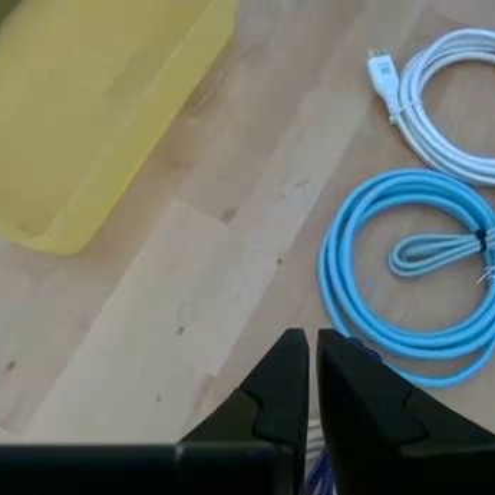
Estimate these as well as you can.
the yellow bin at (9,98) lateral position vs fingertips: left: 21 centimetres
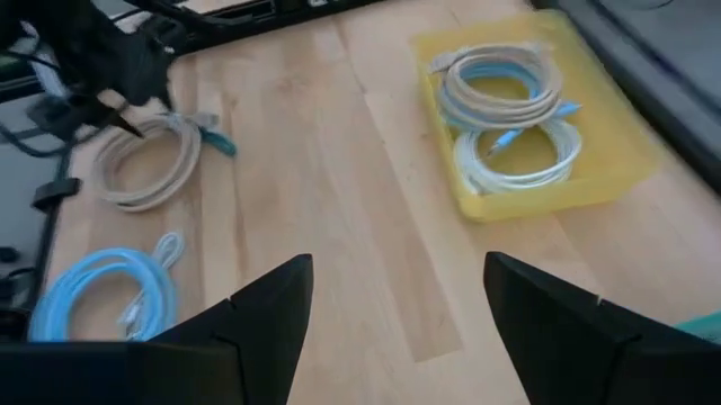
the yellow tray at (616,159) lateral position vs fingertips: right: 27 centimetres
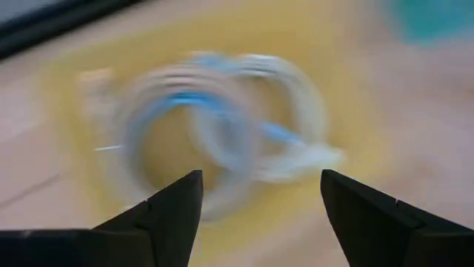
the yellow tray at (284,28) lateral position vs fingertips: right: 4 centimetres
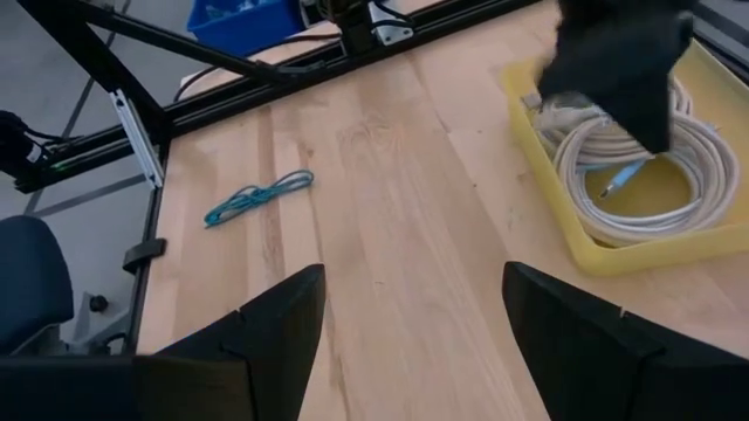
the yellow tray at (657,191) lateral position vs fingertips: right: 27 centimetres
